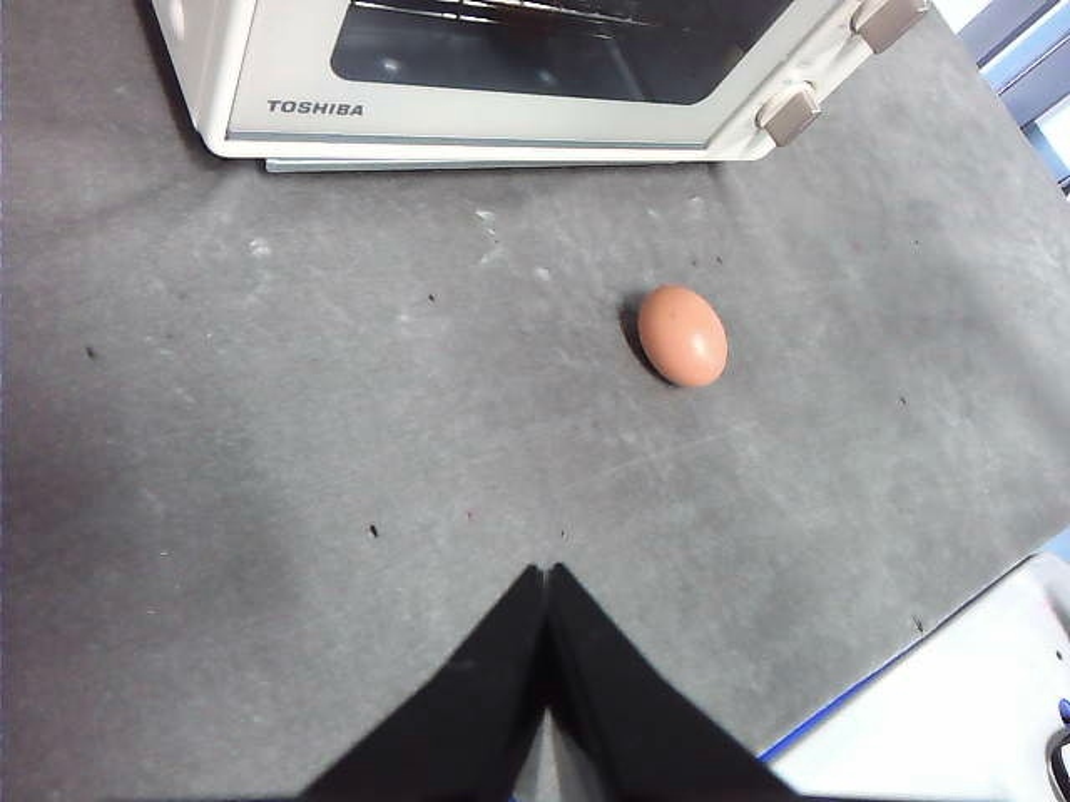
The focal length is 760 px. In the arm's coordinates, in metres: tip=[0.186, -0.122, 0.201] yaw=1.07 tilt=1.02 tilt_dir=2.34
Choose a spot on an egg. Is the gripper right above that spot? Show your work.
Egg: at (684, 335)
Going straight down, the gripper lands at: (316, 760)
Offset right in the image: about 0.154 m
Offset up in the image: about 0.215 m
Image right, in the arm's axes = (cos(yaw), sin(yaw)) = (cos(1.07), sin(1.07)) = (0.480, 0.877)
Image up, in the arm's axes = (-sin(yaw), cos(yaw)) = (-0.877, 0.480)
Move = offset right * image right + offset up * image up = 0.154 * (0.480, 0.877) + 0.215 * (-0.877, 0.480) = (-0.115, 0.238) m
Target = tip + move = (0.186, -0.122) + (-0.115, 0.238) = (0.071, 0.116) m
Length of the move = sqrt((-0.115)^2 + 0.238^2) = 0.264 m
Lined up (within 0.02 m)? 0.264 >= 0.02, so no
